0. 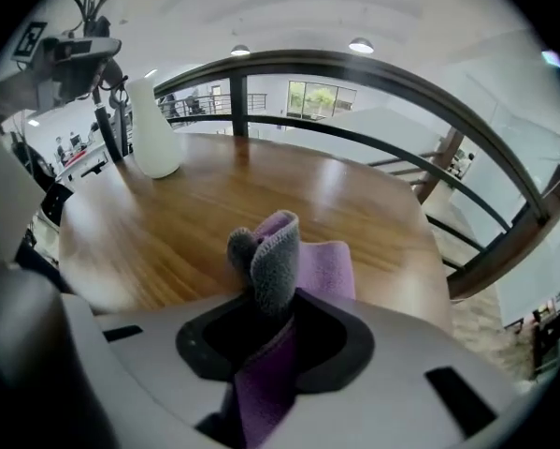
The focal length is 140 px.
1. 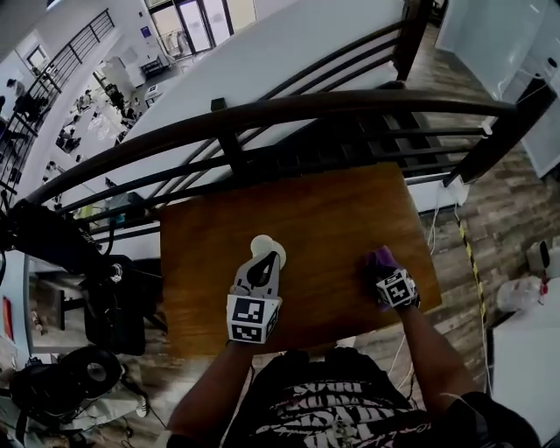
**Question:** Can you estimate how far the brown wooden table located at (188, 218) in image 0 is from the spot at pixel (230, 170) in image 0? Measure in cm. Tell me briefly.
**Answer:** It's about 14.6 centimetres.

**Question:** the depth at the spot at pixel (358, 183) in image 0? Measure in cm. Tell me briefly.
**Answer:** 28.2 centimetres or so.

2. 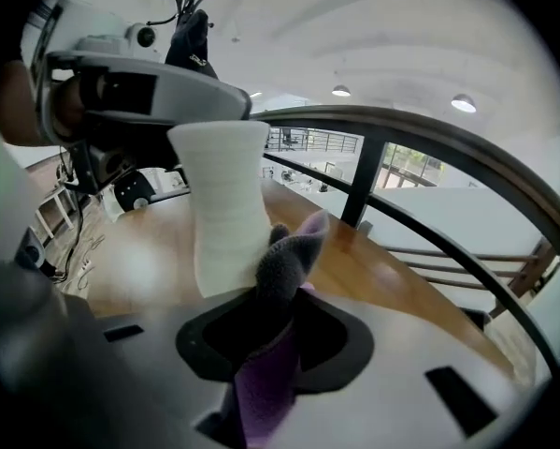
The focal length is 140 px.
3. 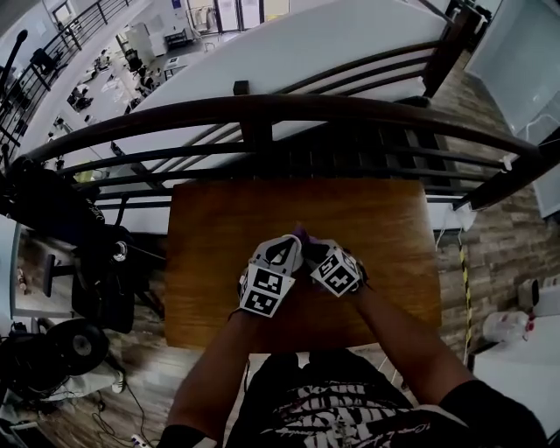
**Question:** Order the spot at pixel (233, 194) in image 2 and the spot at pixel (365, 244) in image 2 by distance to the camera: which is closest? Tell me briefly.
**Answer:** Should be the spot at pixel (233, 194) in image 2.

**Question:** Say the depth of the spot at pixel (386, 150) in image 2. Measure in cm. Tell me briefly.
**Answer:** I'd estimate 29.8 centimetres.

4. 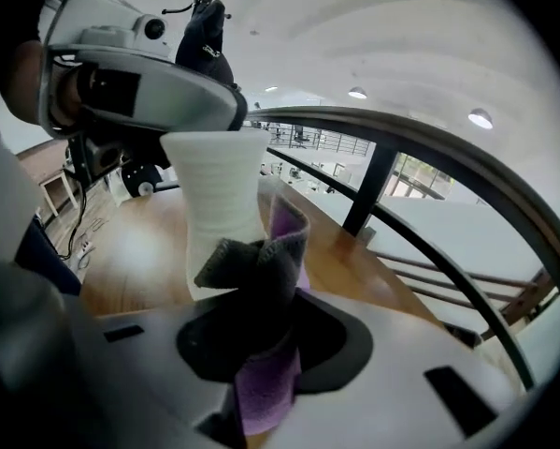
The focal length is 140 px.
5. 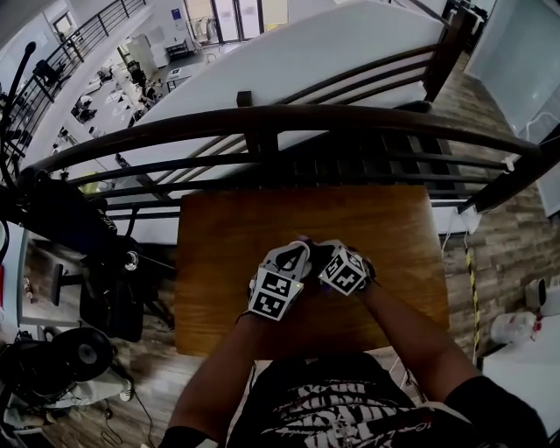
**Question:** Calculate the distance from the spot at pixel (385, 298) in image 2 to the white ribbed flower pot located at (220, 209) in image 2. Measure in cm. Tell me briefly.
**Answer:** It comes to 27.5 centimetres.

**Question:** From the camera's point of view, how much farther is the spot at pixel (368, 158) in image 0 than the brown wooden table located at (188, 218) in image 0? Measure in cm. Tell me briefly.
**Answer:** Roughly 137.5 centimetres farther from the camera.

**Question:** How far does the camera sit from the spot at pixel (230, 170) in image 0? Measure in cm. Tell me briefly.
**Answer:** It's roughly 27.7 centimetres from the lens.

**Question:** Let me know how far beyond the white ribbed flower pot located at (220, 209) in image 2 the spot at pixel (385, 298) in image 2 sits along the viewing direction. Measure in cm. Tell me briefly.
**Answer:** The spot at pixel (385, 298) in image 2 sits 11.3 centimetres further back.

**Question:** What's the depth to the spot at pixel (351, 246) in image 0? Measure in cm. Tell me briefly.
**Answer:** Estimated at 17.3 centimetres.

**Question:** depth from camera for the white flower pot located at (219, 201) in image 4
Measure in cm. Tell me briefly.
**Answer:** 6.7 centimetres or so.

